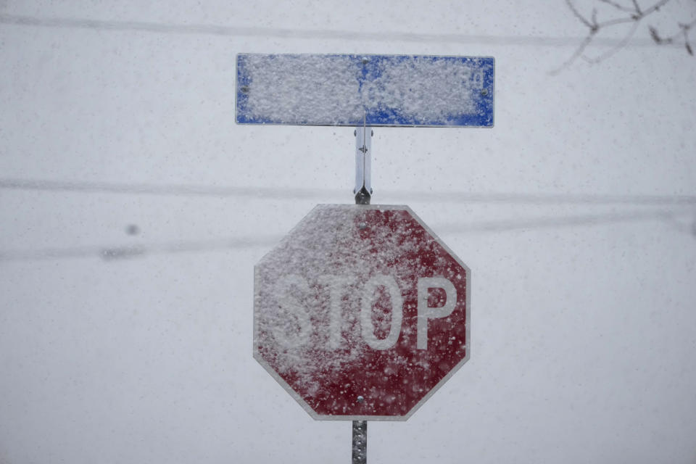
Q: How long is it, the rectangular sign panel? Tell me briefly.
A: It's about 91 centimeters long.
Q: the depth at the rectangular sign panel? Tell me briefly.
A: It's roughly 240 centimeters from the lens.
